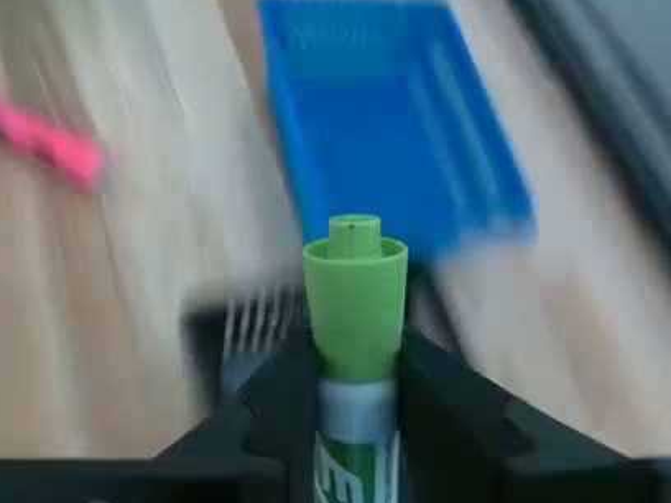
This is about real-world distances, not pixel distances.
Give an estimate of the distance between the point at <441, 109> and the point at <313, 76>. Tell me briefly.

About 81 mm apart.

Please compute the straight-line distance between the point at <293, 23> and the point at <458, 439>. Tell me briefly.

Somewhere around 274 mm.

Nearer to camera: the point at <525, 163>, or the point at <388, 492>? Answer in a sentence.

It's the point at <388, 492>.

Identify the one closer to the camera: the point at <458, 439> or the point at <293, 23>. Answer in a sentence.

It's the point at <458, 439>.

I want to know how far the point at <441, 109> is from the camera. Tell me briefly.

Estimated at 326 mm.

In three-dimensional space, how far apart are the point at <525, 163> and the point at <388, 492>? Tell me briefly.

Estimated: 302 mm.

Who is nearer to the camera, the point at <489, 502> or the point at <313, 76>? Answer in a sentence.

The point at <489, 502> is nearer.

